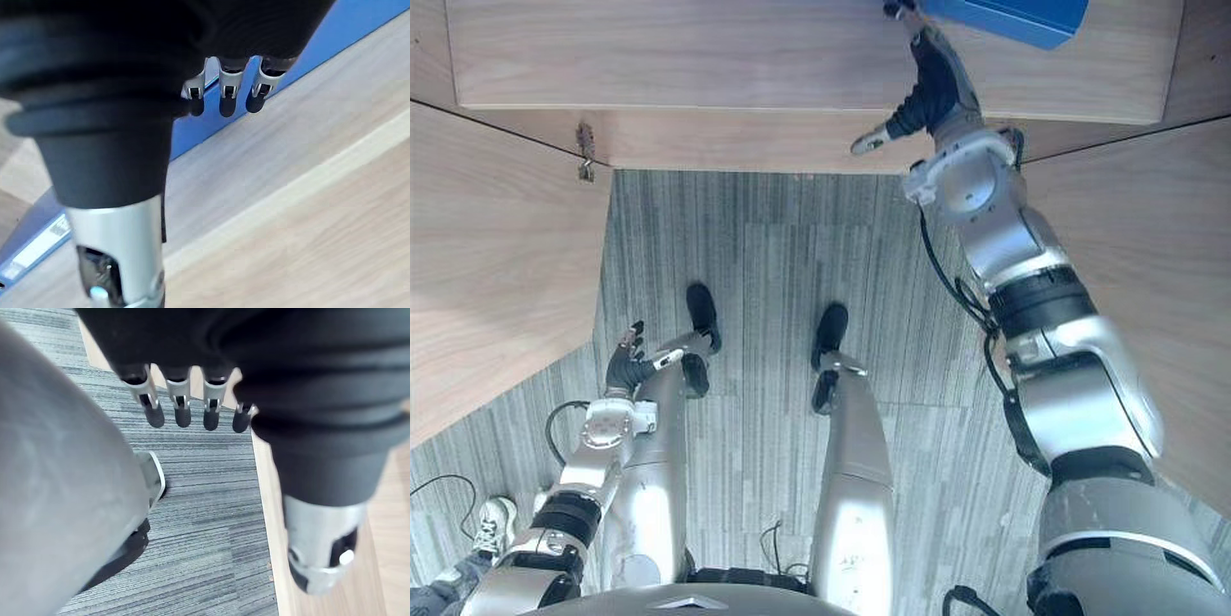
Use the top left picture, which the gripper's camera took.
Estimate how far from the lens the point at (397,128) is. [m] 0.129 m.
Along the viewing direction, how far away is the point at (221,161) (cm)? 19.4 cm.
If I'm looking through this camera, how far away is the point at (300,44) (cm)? 7.2 cm.
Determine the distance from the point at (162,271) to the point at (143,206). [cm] 3.1 cm.
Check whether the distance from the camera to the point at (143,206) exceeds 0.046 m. Yes.
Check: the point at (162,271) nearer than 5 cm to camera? No.
